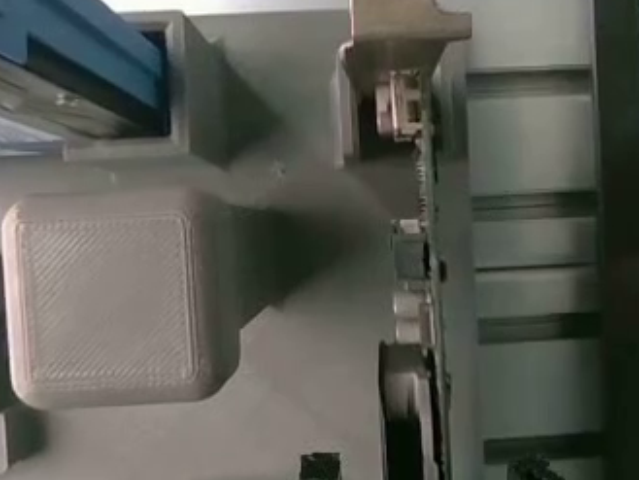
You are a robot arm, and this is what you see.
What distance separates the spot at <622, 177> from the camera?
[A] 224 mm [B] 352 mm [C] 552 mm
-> [A] 224 mm
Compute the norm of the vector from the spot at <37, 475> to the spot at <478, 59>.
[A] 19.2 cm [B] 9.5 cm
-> [A] 19.2 cm
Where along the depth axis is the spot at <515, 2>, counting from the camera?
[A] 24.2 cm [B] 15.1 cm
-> [A] 24.2 cm
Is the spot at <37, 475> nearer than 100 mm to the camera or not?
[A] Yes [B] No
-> [B] No
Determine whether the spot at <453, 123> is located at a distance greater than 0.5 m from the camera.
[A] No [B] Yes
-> [A] No
